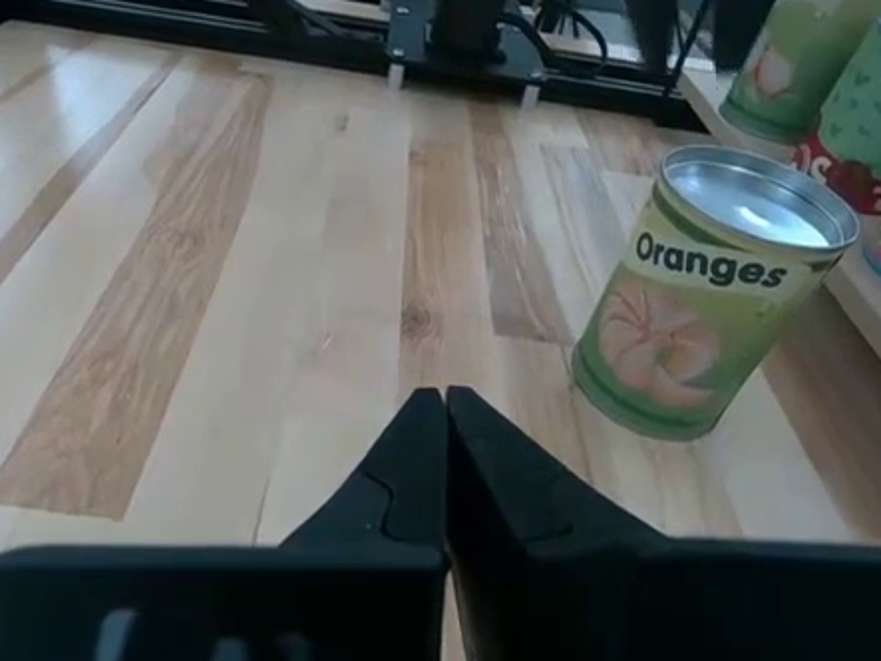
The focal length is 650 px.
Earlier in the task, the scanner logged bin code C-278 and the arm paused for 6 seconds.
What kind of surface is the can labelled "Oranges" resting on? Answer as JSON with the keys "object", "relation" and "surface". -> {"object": "can labelled Oranges", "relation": "on", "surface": "wooden planks"}
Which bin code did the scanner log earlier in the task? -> The scanner logged bin code C-278.
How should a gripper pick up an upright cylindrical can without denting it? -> Grip its sides gently and evenly
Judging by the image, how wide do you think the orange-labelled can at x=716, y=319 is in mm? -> 60 millimeters
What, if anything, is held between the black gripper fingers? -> Nothing
